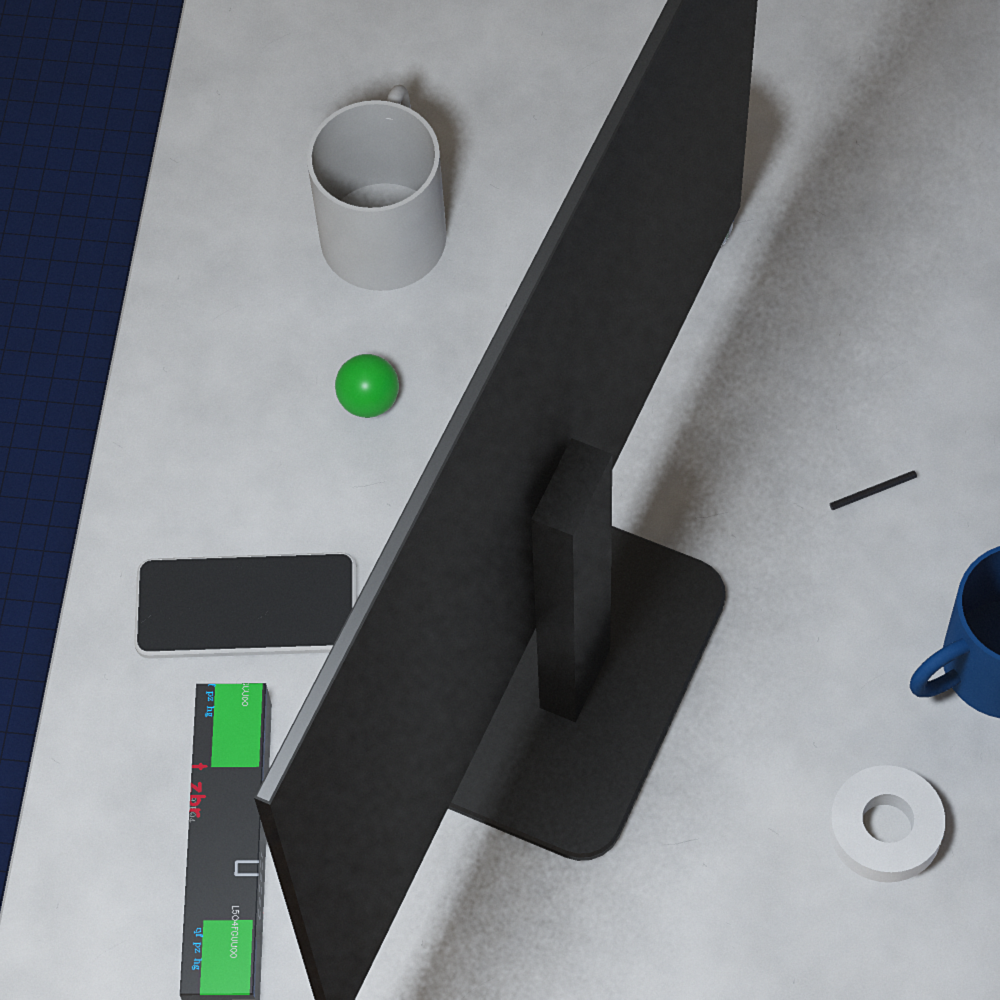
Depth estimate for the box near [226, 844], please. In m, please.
About 1.75 meters
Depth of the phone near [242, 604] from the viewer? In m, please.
About 1.85 meters
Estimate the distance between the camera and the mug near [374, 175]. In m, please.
About 1.99 meters
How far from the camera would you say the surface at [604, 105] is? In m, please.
About 2.03 meters
